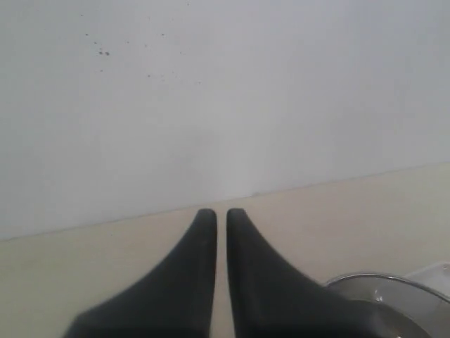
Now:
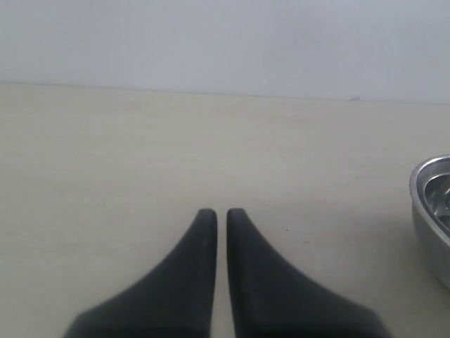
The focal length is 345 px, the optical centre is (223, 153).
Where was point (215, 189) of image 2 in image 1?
out of view
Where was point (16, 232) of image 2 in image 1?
out of view
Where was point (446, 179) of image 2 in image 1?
hidden
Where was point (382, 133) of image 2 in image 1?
[282, 234]
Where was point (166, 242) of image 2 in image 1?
out of view
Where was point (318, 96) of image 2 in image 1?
[222, 200]
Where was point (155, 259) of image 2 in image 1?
out of view
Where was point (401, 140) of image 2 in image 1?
[298, 239]
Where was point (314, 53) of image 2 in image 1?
[209, 167]
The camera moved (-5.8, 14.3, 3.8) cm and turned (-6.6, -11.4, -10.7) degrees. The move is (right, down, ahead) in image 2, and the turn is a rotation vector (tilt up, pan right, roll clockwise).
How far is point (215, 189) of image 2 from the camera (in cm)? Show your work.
Match in image 1: out of view, so can't triangulate
Depth by eye ≈ 42.7 cm
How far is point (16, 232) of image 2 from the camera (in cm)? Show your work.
Match in image 1: out of view, so can't triangulate
Depth by eye ≈ 34.0 cm
